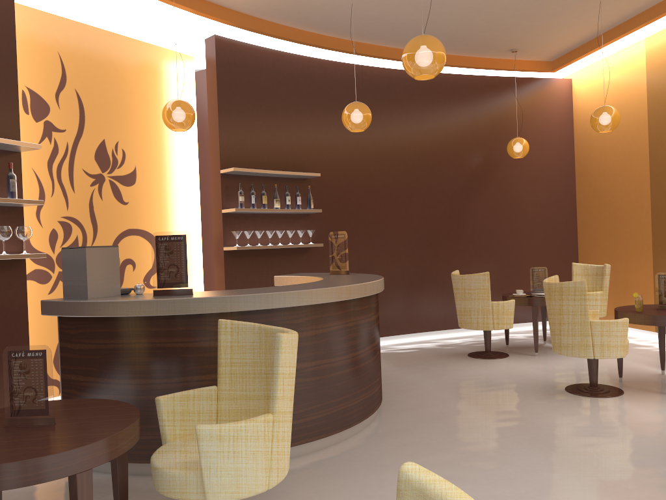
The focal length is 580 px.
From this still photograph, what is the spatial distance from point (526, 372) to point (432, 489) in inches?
213

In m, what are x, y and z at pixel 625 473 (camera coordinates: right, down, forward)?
(1.69, 1.29, 3.33)

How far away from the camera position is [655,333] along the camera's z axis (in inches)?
298

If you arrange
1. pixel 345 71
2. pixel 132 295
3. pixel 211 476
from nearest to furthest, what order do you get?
pixel 211 476 < pixel 132 295 < pixel 345 71

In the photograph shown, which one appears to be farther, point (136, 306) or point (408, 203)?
point (408, 203)

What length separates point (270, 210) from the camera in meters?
6.66

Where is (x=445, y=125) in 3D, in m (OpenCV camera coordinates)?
(1.62, -1.79, 8.32)

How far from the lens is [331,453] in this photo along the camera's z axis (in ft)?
12.6

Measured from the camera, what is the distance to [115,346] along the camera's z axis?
11.7 feet

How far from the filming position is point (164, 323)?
353 cm

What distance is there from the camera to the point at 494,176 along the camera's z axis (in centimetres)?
856

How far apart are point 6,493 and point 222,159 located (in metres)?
4.01

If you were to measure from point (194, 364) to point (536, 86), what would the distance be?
726cm

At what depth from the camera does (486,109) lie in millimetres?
8532

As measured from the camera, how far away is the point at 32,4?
5.70 m

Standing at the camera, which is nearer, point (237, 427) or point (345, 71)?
point (237, 427)

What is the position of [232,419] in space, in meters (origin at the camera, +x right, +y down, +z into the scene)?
(-0.52, 0.87, 2.96)

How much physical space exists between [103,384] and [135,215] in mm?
3208

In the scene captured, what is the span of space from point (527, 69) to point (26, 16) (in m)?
6.55

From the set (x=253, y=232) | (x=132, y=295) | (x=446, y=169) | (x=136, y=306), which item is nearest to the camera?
(x=136, y=306)

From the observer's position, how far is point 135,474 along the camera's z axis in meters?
3.60

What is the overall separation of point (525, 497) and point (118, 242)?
485 cm

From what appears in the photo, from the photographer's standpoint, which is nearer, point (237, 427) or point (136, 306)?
point (237, 427)
